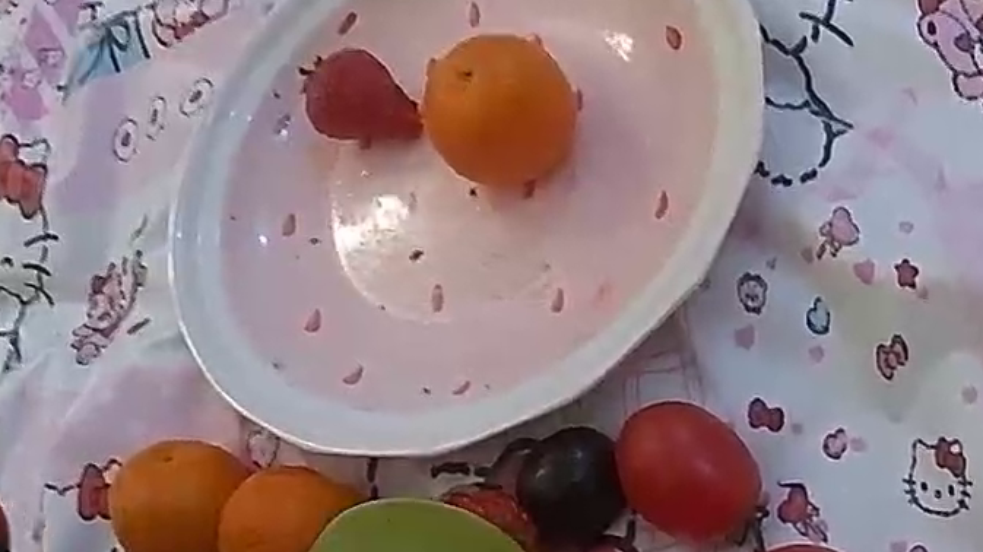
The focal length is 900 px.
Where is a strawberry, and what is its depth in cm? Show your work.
Position in the image: (362, 100)
Endpoints: (355, 48), (366, 146)
Span in the image = sqrt((366 - 355)^2 + (146 - 48)^2) = 99 px
Actual span ≈ 3.4 cm
Depth = focal length * actual span / span in the image = 900 * 3.4 / 99 = 30.9 cm
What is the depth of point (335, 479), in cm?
23.7
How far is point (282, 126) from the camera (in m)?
0.318
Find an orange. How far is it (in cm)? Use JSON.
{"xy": [501, 111], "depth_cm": 24.0}
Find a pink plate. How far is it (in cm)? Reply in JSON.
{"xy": [728, 31], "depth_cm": 22.4}
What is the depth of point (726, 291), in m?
0.215
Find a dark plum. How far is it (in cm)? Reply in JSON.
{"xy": [570, 484], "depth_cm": 21.0}
